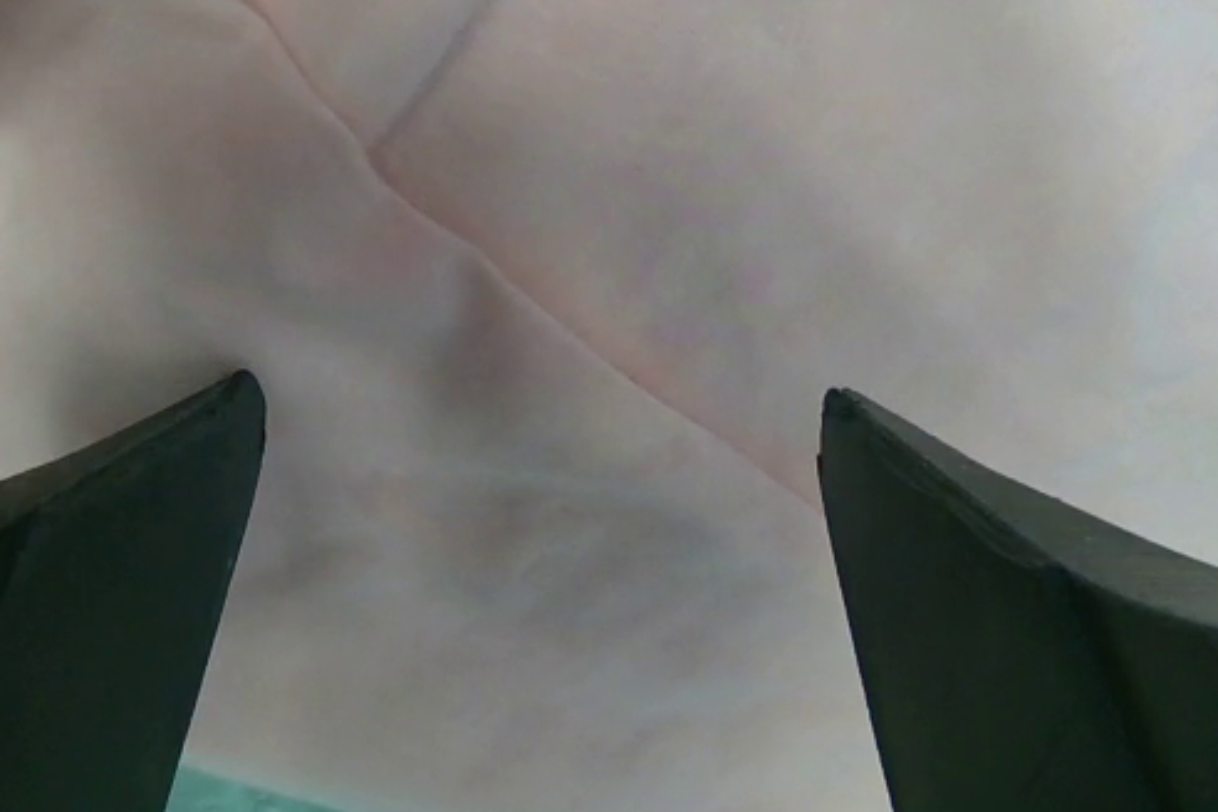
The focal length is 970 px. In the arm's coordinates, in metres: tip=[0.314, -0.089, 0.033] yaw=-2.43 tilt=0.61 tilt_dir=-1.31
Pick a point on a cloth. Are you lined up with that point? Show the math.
Cloth: at (575, 80)
Spot straight below the gripper: (505, 352)
Offset right in the image: about 0.012 m
Offset up in the image: about 0.046 m
Image right, in the arm's axes = (cos(yaw), sin(yaw)) = (cos(-2.43), sin(-2.43)) = (-0.757, -0.653)
Image up, in the arm's axes = (-sin(yaw), cos(yaw)) = (0.653, -0.757)
Move = offset right * image right + offset up * image up = 0.012 * (-0.757, -0.653) + 0.046 * (0.653, -0.757) = (0.021, -0.043) m
New position = tip + move = (0.314, -0.089) + (0.021, -0.043) = (0.335, -0.132) m
Length of the move = sqrt(0.021^2 + (-0.043)^2) = 0.048 m
Lined up (within 0.02 m)? 0.048 >= 0.02, so no
